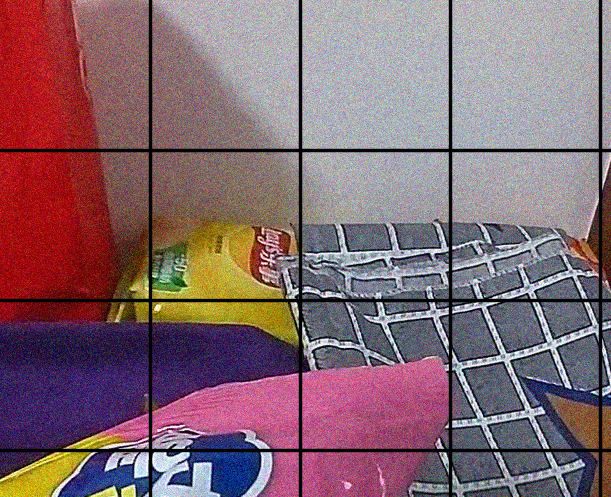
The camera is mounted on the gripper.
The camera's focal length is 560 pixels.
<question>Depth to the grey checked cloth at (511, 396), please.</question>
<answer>34 centimeters</answer>
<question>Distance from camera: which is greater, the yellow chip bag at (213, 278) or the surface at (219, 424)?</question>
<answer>the yellow chip bag at (213, 278)</answer>
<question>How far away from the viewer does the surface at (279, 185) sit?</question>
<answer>45 centimeters</answer>
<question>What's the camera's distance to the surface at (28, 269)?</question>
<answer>31 centimeters</answer>
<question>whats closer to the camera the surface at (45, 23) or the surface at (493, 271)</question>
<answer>the surface at (45, 23)</answer>
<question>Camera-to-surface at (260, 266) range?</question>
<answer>39 centimeters</answer>
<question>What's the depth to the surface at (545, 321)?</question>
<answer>37 centimeters</answer>
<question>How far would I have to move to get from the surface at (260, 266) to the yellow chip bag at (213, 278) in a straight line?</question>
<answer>4 centimeters</answer>
